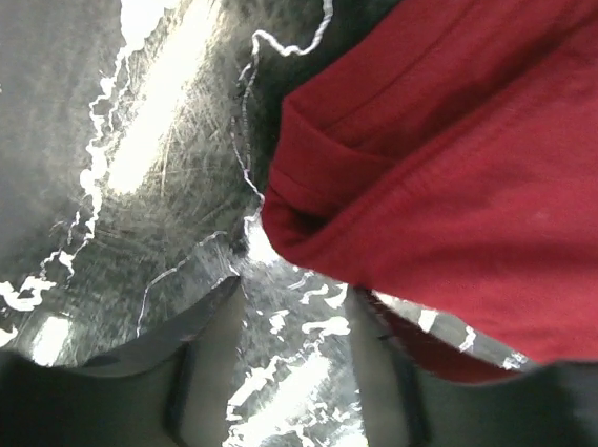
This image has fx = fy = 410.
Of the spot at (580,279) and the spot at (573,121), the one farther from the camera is the spot at (580,279).
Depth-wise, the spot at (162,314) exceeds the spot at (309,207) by 32 mm.
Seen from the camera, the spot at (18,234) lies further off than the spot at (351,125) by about 23 mm.
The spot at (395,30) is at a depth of 118 mm.
